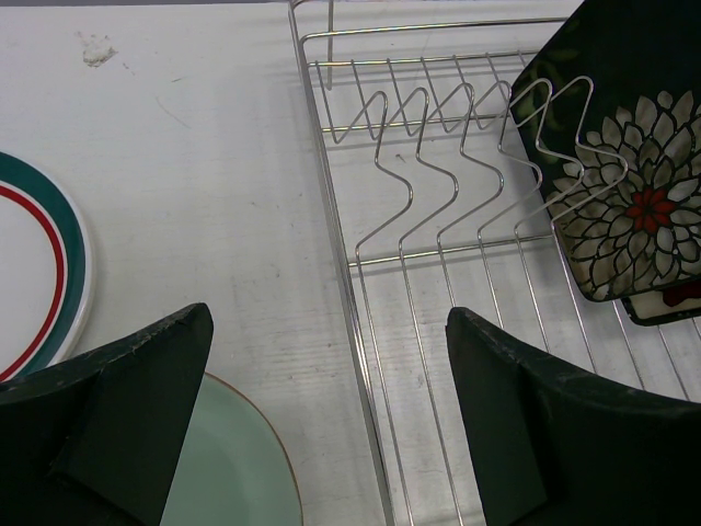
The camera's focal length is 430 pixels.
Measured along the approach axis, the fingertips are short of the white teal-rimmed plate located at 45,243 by 0.112 m.
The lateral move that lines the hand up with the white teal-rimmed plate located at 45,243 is 0.197 m left.
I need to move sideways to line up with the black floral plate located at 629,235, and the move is 0.193 m right.
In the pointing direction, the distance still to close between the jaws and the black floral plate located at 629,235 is 0.113 m.
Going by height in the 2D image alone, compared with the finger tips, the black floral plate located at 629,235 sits higher.
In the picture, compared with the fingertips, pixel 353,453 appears lower.
